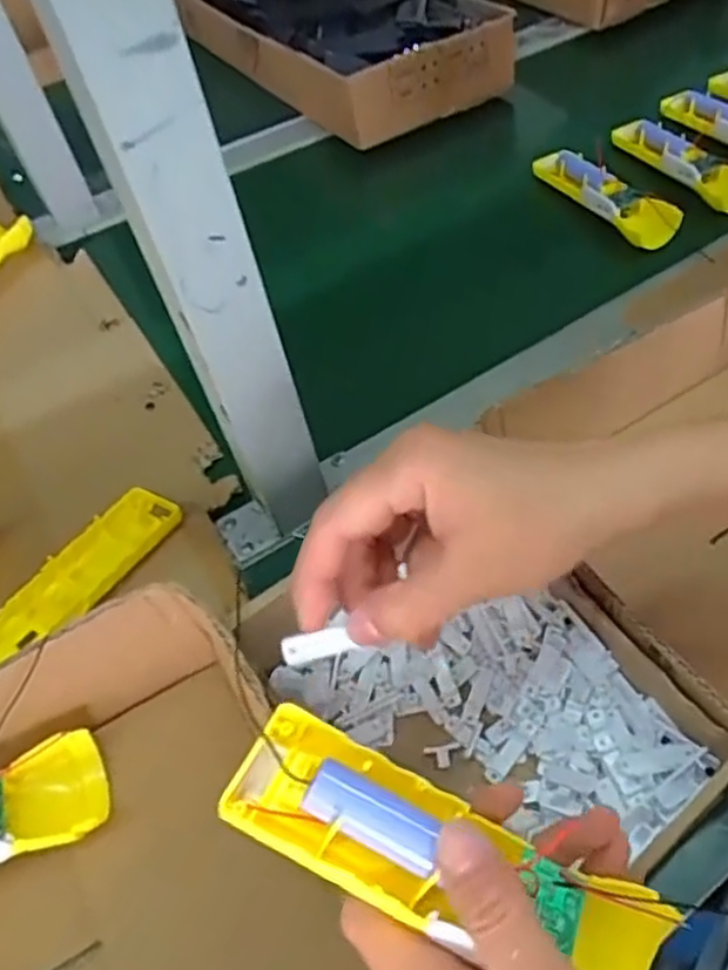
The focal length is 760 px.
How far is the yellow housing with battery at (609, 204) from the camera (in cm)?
70.2
